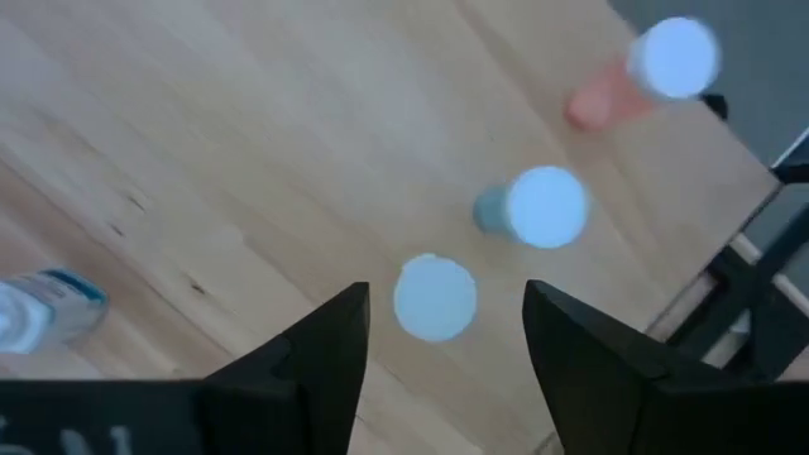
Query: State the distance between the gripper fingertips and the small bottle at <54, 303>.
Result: 30.1 centimetres.
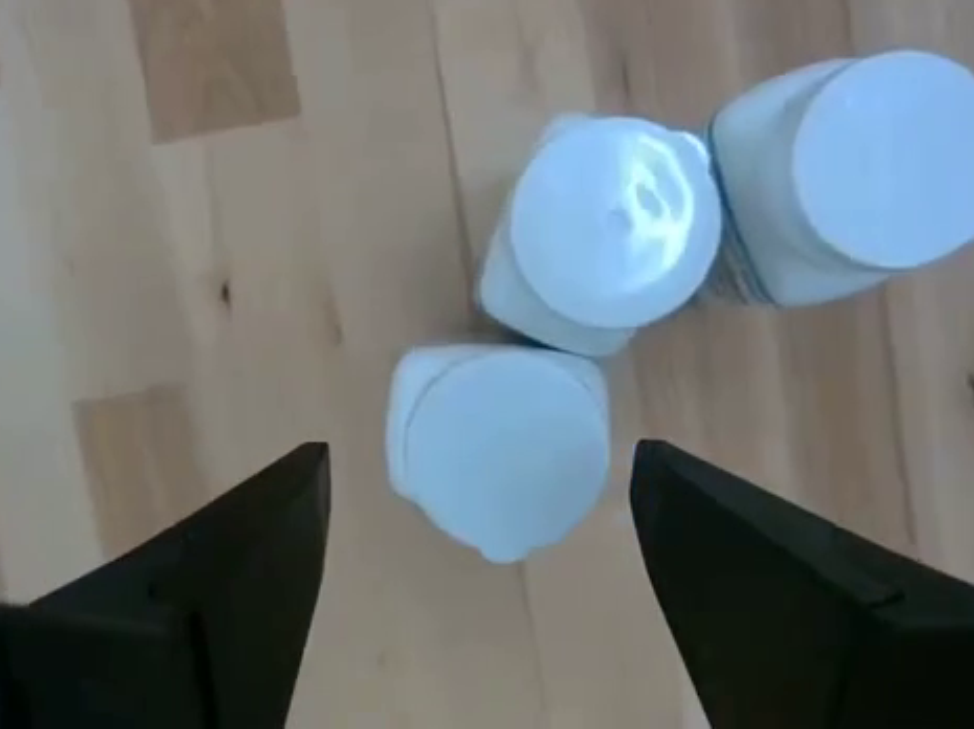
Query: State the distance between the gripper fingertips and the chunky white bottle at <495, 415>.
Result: 1.7 centimetres.
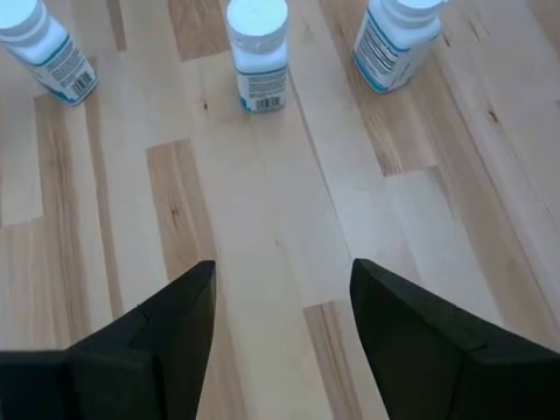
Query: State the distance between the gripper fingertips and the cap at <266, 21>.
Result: 18.8 centimetres.
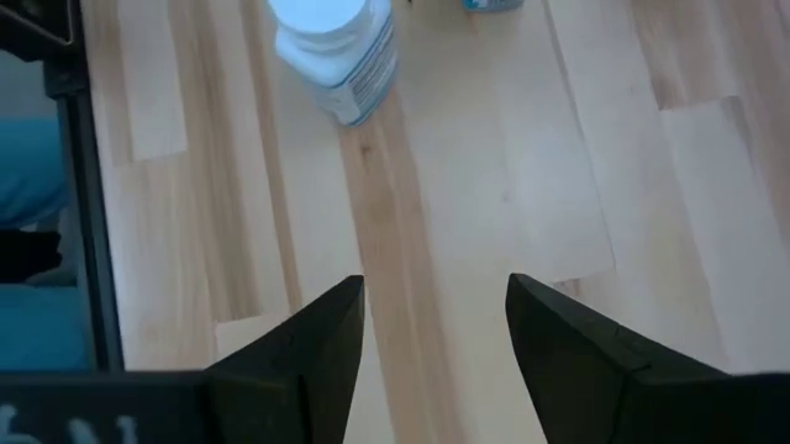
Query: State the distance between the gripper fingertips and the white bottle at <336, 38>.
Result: 10.1 centimetres.
